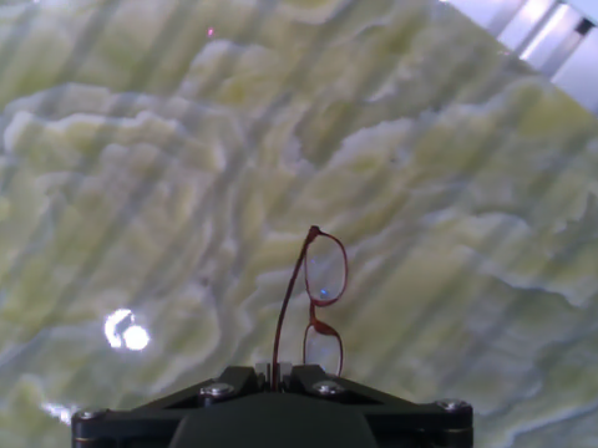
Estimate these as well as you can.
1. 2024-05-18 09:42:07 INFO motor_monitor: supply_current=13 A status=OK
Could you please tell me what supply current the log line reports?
13 A
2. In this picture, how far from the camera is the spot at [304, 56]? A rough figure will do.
341 mm
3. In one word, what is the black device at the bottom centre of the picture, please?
Gripper
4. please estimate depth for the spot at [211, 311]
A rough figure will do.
382 mm
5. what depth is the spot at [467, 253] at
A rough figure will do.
360 mm
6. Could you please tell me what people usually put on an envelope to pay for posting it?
A postage stamp
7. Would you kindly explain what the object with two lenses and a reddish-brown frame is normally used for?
It is normally worn on the face to help someone see more clearly.
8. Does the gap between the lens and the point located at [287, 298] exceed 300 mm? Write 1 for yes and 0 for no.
1
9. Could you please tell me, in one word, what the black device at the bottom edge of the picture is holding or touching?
Glasses
